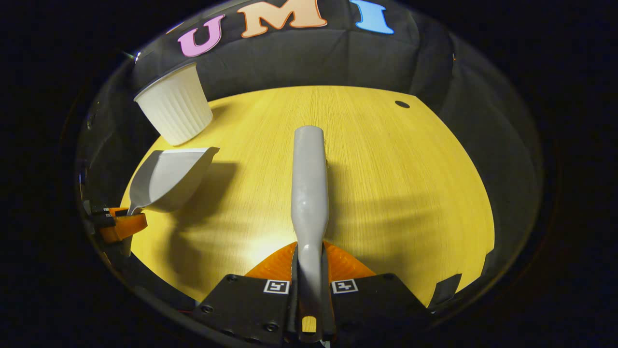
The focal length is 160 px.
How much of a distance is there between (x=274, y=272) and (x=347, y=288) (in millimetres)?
51

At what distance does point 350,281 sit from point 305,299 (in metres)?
0.047

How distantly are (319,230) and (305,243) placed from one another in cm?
1.6

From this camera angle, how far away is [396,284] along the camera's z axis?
0.065 meters

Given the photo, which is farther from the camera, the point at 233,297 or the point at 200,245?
the point at 200,245

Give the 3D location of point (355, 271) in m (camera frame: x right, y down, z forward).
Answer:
(0.035, 0.065, 0.092)

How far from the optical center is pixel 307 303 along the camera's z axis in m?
0.091

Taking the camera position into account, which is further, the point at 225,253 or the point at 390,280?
the point at 225,253

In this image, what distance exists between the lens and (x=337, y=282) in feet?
0.250

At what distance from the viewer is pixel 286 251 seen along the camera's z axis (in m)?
0.126

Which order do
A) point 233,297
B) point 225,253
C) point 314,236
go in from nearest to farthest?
1. point 233,297
2. point 314,236
3. point 225,253

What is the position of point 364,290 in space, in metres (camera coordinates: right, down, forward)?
(0.033, 0.063, 0.066)

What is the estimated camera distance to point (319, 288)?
98mm

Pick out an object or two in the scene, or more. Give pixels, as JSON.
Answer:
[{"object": "small broom", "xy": [310, 179]}]

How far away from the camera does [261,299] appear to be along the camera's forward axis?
0.197 ft

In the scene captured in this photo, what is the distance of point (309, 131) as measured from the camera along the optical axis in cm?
15.7

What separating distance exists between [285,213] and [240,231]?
7.3 cm

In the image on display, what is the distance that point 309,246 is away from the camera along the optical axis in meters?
0.114
